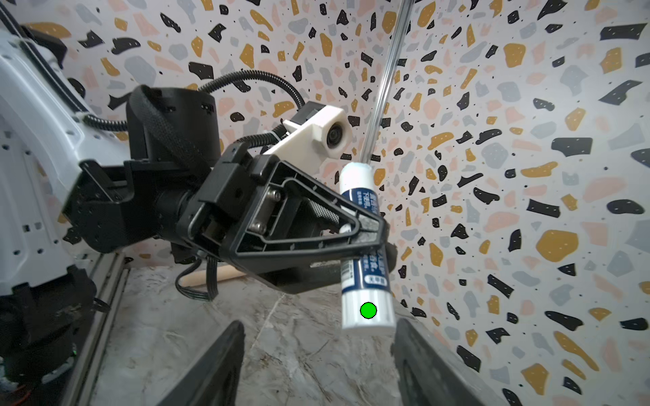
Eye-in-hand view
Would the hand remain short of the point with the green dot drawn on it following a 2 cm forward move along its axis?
No.
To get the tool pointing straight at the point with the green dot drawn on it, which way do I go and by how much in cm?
Right by 2.3 cm, then up by 0.1 cm.
